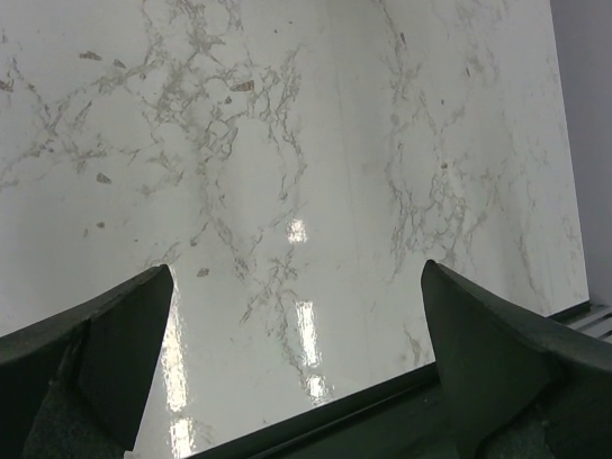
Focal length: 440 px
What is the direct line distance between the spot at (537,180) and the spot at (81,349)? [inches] 28 inches
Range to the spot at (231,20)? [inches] 15 inches
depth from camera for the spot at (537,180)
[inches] 27 inches
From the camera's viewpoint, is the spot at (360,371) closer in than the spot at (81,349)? no
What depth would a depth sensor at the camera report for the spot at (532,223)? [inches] 26 inches
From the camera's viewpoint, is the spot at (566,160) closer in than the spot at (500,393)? no
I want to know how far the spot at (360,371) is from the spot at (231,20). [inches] 14 inches
